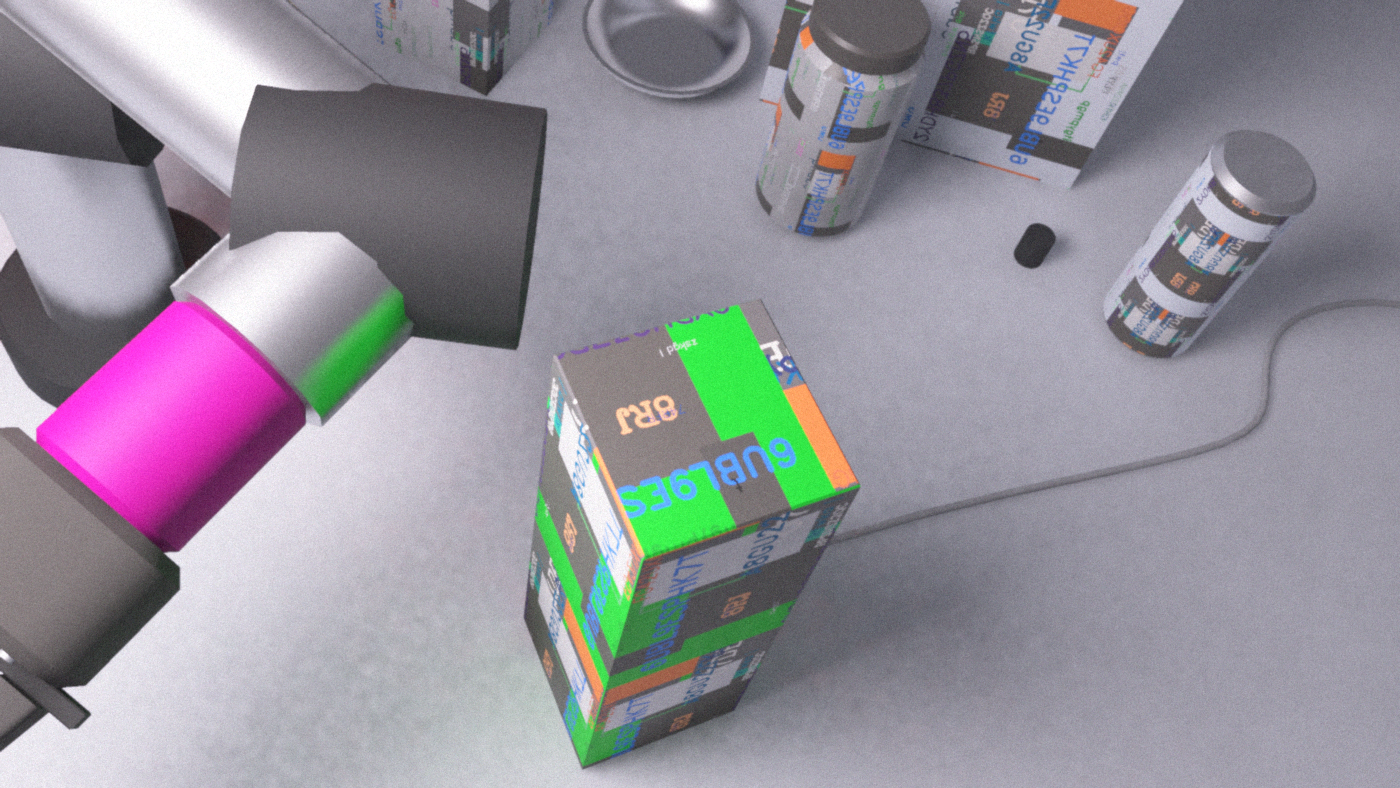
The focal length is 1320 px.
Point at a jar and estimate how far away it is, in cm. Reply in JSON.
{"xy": [840, 111], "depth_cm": 64.8}
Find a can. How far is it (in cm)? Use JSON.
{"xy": [1209, 242], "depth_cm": 64.6}
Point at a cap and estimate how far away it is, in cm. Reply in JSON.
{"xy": [1034, 245], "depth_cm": 73.4}
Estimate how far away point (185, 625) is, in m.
0.569
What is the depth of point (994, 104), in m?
0.746
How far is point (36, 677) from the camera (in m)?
0.378
